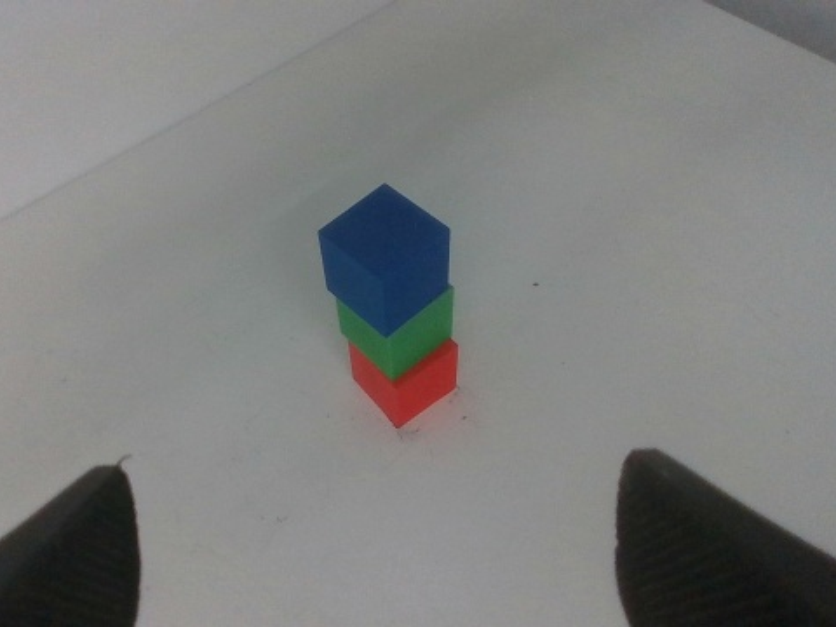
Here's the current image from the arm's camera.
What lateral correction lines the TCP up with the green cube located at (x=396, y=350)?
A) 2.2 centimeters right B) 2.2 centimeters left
A) 2.2 centimeters right
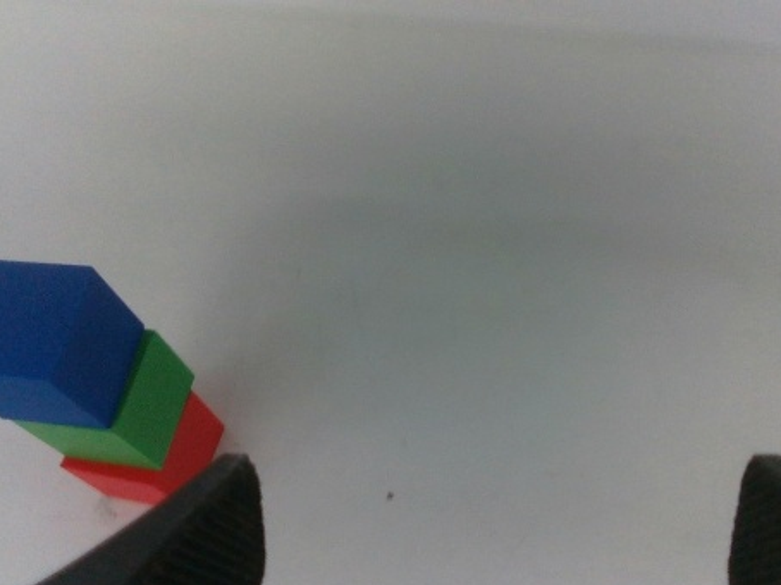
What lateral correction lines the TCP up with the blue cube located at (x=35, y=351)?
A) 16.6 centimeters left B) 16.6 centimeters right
A) 16.6 centimeters left
